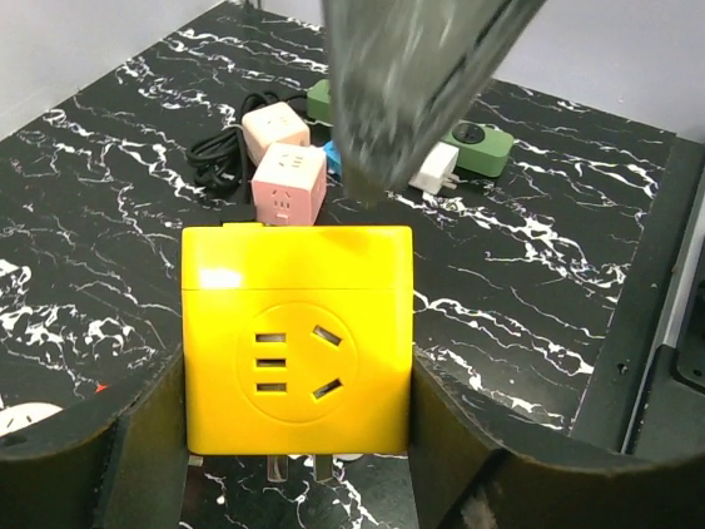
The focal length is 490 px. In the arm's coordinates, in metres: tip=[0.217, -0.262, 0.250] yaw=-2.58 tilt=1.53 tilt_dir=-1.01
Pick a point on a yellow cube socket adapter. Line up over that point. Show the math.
Yellow cube socket adapter: pixel (298, 336)
Where the gripper would land: (303, 359)
Gap right in the image ≈ 0.000 m
Gap up in the image ≈ -0.008 m (measured in the arm's xy plane; from this camera angle, the point appears above the landing spot)
Image right, in the arm's axes = (cos(yaw), sin(yaw)) = (cos(-2.58), sin(-2.58)) = (-0.846, -0.533)
Image up, in the arm's axes = (-sin(yaw), cos(yaw)) = (0.533, -0.846)
Move = gap right × image right + gap up × image up = 0.000 × (-0.846, -0.533) + (-0.008) × (0.533, -0.846) = (-0.004, 0.007) m
New position = tip + move = (0.217, -0.262) + (-0.004, 0.007) = (0.213, -0.255) m
Distance to move = √((-0.004)² + 0.007²) = 0.008 m
Lined up to begin with (within 0.02 m)? 0.008 < 0.02, so yes
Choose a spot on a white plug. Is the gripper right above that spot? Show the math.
White plug: pixel (433, 173)
Where the gripper would land: (303, 359)
Gap right in the image ≈ 0.125 m
Gap up in the image ≈ 0.338 m
Image right, in the arm's axes = (cos(yaw), sin(yaw)) = (cos(-2.58), sin(-2.58)) = (-0.846, -0.533)
Image up, in the arm's axes = (-sin(yaw), cos(yaw)) = (0.533, -0.846)
Move = gap right × image right + gap up × image up = 0.125 × (-0.846, -0.533) + 0.338 × (0.533, -0.846) = (0.074, -0.353) m
New position = tip + move = (0.217, -0.262) + (0.074, -0.353) = (0.291, -0.615) m
Distance to move = √(0.074² + (-0.353)²) = 0.361 m
Lined up (within 0.02 m)? 0.361 ≥ 0.02, so no
